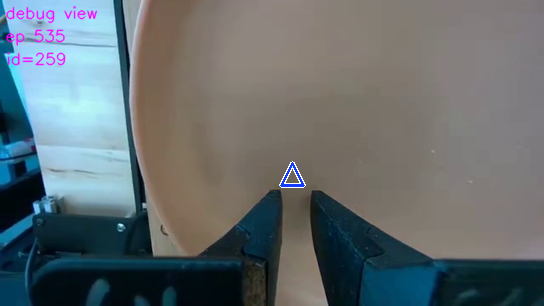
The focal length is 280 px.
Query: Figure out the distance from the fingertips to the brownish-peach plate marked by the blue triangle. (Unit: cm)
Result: 1.2 centimeters
